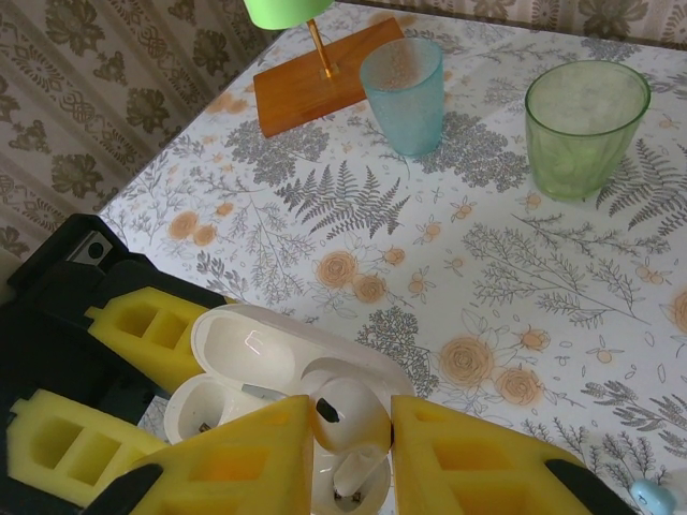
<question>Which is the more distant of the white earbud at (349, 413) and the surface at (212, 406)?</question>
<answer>Probably the surface at (212, 406).</answer>
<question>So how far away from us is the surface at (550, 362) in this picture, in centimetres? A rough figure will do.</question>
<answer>Around 31 centimetres.</answer>
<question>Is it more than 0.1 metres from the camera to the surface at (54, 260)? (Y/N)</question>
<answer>Y</answer>
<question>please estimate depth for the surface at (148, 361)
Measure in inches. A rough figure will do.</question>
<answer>Estimated at 5 inches.</answer>
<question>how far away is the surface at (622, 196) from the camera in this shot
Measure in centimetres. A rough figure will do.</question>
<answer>Around 36 centimetres.</answer>
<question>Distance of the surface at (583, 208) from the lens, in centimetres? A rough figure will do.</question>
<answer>About 37 centimetres from the camera.</answer>
